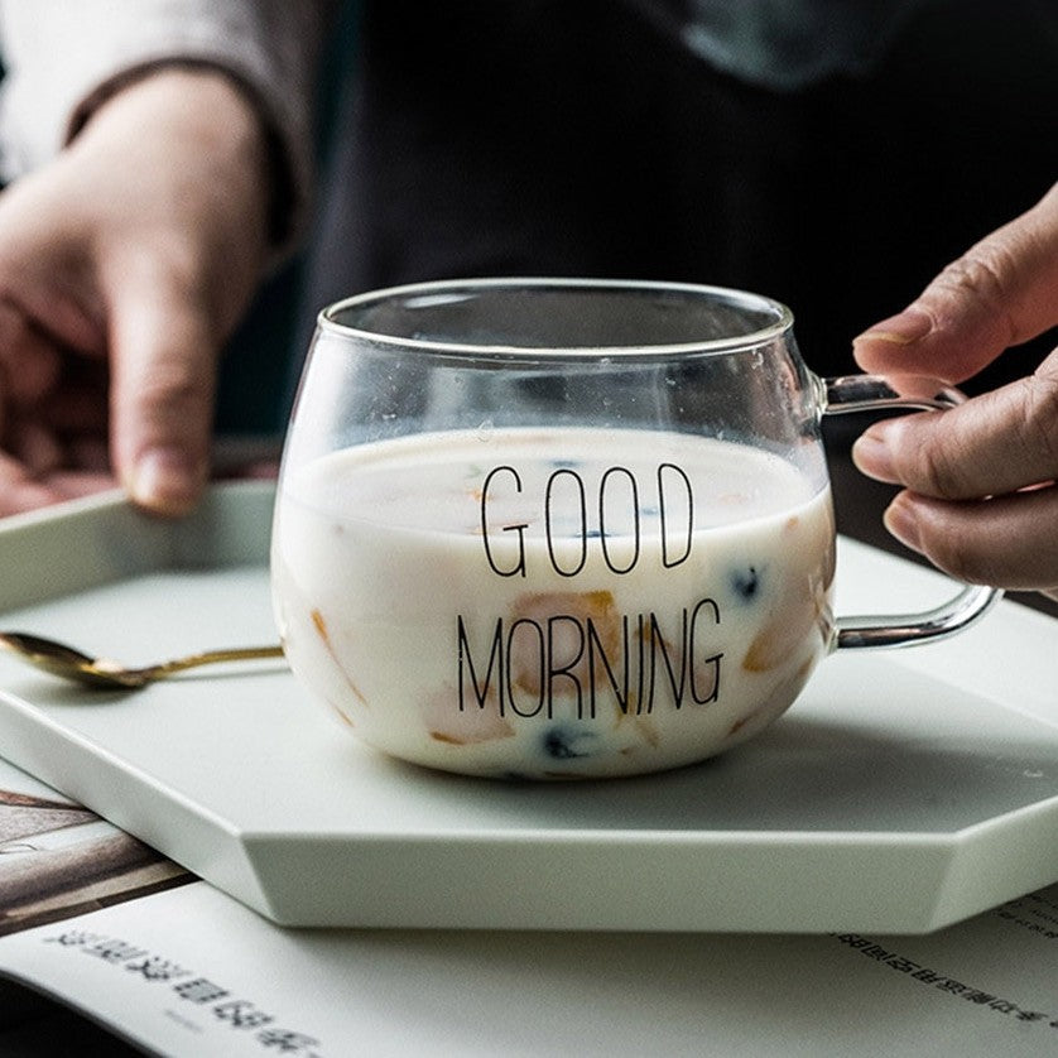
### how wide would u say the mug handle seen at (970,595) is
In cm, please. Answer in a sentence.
Measured across, the mug handle seen at (970,595) comes to 3.0 cm.

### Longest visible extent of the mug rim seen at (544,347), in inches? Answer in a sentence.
The longest visible dimension of the mug rim seen at (544,347) is 3.3 in.

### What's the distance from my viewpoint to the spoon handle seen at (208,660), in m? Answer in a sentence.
The depth of the spoon handle seen at (208,660) is 0.498 m.

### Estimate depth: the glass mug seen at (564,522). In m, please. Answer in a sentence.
The depth of the glass mug seen at (564,522) is 0.419 m.

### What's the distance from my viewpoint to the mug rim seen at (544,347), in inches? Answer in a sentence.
The range from the camera to the mug rim seen at (544,347) is 18.7 in.

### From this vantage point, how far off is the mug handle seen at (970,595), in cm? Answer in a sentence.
Relative to the camera, the mug handle seen at (970,595) sits at a depth of 47.0 cm.

